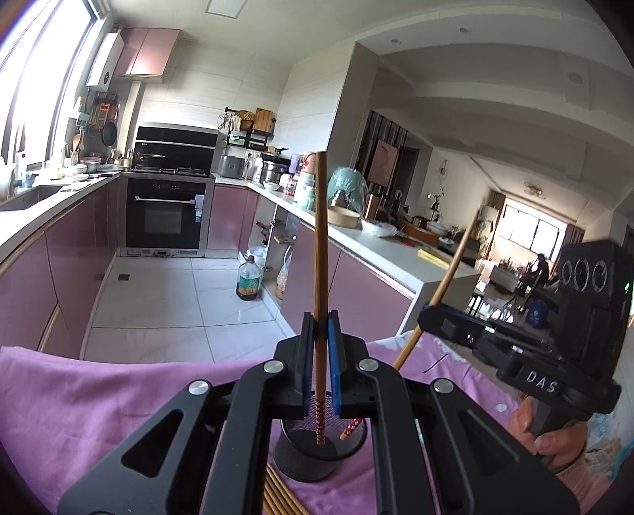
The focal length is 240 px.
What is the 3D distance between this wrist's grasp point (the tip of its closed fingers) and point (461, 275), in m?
0.980

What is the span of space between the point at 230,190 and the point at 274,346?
1.435 metres

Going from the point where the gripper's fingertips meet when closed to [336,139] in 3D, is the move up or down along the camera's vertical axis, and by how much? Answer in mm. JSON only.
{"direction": "up", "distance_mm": 899}

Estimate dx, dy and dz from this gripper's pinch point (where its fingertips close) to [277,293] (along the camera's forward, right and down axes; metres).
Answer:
(1.541, -0.286, 0.230)

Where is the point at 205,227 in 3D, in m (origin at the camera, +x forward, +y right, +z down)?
(2.115, -1.069, -0.261)

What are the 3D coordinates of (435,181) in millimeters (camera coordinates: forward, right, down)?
(4251, 2301, -1464)

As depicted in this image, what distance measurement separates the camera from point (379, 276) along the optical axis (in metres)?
0.825

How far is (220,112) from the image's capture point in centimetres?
216.0

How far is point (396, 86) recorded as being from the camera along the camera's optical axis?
2309mm

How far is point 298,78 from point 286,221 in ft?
5.760

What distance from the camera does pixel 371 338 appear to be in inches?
32.97

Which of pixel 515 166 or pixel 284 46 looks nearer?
pixel 284 46

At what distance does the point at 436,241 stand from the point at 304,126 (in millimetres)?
1479

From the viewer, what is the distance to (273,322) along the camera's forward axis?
5.382 ft

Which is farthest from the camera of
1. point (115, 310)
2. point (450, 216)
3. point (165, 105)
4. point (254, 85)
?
point (450, 216)

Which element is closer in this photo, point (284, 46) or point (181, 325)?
point (181, 325)

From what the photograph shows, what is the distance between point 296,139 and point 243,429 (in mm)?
2311

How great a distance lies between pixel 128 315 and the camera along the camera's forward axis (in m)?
1.189

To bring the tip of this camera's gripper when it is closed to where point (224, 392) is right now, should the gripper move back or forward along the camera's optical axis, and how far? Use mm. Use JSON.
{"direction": "back", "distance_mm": 59}

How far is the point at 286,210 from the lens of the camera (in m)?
1.594

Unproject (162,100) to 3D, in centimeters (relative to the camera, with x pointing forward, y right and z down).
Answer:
(175.9, -162.4, -161.7)

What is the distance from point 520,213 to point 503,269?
1.915 metres

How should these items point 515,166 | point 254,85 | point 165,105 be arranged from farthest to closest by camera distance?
1. point 515,166
2. point 254,85
3. point 165,105

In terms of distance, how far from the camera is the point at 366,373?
75 mm

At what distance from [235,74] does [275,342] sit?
268.8 centimetres

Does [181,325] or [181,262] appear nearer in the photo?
[181,325]

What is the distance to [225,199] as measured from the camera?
2.092 m
